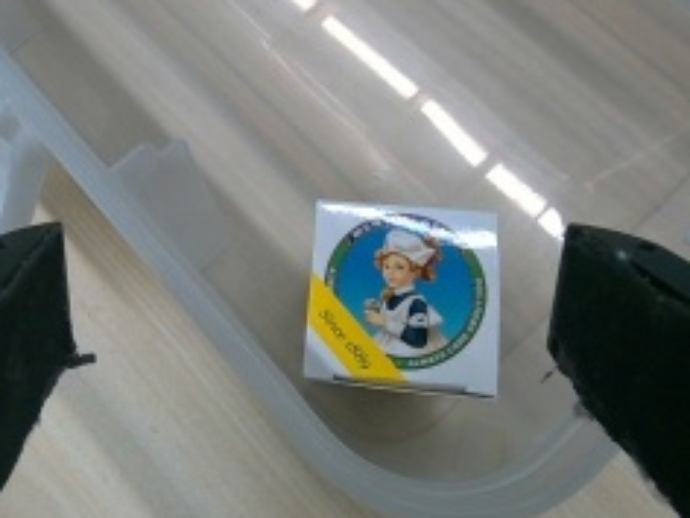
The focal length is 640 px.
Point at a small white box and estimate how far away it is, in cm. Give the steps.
Location: (402, 314)
Edges: (312, 290), (498, 305)
Span in pixels = sqrt((498 - 312)**2 + (305 - 290)**2) = 187 px
True span ~ 4.4 cm
Depth = focal length * true span / span in pixels = 640 * 4.4 / 187 = 15.1 cm
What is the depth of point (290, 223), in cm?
22.9
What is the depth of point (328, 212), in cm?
15.9
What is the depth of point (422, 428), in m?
0.207
